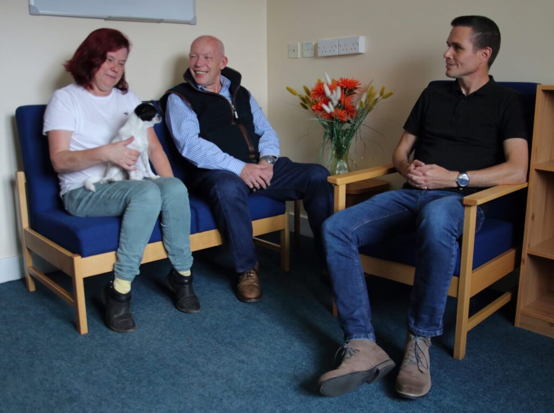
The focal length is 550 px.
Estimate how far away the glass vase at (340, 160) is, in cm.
282.0
